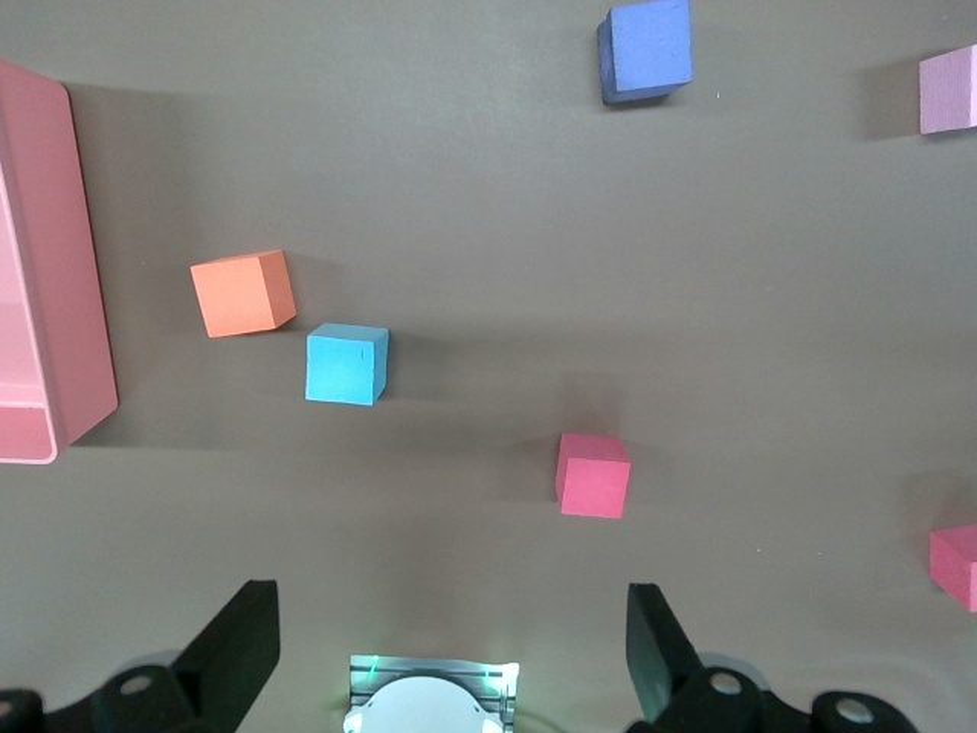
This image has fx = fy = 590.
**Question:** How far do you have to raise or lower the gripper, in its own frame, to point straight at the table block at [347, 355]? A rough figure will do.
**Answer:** 5 centimeters up.

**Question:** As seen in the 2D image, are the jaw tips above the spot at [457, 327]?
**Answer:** No.

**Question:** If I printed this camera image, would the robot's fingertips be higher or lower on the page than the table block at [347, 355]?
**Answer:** Lower.

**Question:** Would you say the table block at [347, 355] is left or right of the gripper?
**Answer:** Left.

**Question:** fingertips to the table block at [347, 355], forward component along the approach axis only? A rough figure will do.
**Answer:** About 35 centimeters.

